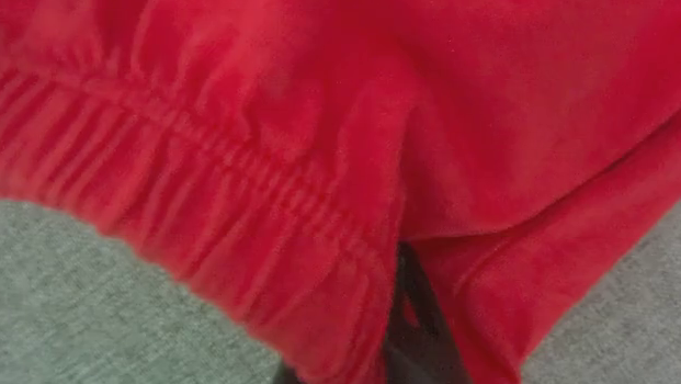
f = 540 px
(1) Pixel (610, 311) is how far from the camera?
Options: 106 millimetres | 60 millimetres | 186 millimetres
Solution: 106 millimetres
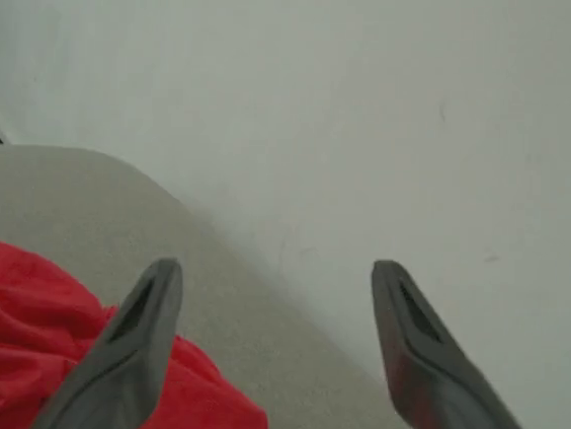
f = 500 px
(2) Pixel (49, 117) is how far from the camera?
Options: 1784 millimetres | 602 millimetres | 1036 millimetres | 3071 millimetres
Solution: 1036 millimetres
